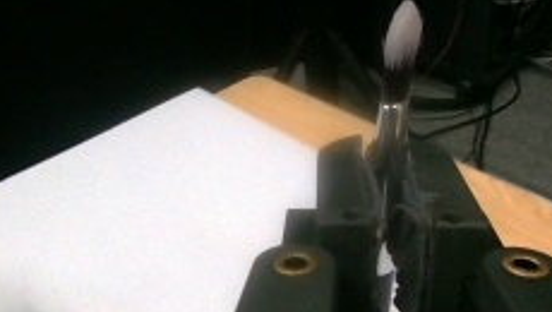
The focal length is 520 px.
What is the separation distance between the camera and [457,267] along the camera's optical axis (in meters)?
0.073

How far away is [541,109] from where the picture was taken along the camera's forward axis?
1669 mm

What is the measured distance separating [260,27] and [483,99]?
0.836 meters

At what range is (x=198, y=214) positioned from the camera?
493 millimetres

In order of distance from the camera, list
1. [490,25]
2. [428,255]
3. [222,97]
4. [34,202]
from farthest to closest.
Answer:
[490,25] → [222,97] → [34,202] → [428,255]

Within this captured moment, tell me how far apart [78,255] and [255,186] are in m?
0.168

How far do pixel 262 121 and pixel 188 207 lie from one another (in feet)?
0.603

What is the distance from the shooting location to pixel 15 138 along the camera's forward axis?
1006 millimetres

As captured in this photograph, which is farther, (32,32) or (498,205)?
(32,32)

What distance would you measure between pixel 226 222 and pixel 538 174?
1240 mm

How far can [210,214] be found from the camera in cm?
49.1

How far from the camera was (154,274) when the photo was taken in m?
0.440

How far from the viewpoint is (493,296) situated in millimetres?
63

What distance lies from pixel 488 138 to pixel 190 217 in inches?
52.80

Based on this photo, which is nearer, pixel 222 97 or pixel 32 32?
pixel 222 97

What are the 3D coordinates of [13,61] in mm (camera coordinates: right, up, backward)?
(-456, 166, -961)

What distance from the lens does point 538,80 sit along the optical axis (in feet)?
5.944

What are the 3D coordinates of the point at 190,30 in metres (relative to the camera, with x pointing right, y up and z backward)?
(-0.192, 0.289, -1.224)

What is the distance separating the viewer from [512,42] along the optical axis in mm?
1772

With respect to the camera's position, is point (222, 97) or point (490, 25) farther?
point (490, 25)

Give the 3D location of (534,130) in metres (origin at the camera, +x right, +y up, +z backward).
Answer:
(0.823, 0.081, -1.589)

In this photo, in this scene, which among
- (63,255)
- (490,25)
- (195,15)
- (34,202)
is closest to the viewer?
(63,255)

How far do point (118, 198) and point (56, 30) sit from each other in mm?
598
